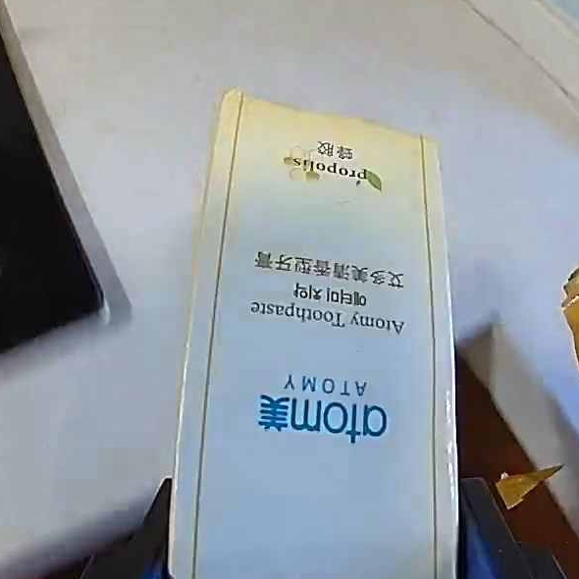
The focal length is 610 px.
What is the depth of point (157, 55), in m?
0.308
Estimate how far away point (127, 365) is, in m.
0.225
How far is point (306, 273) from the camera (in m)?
0.112
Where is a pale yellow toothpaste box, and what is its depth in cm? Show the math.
Pixel: (317, 386)
Edge pixels: (178, 415), (454, 417)
Size in the image = √((454 − 178)² + (417 − 415)²) = 276 px
Real size ≈ 5.0 cm
Distance = focal length × real size ÷ size in the image = 610 × 5.0 ÷ 276 = 11.1 cm
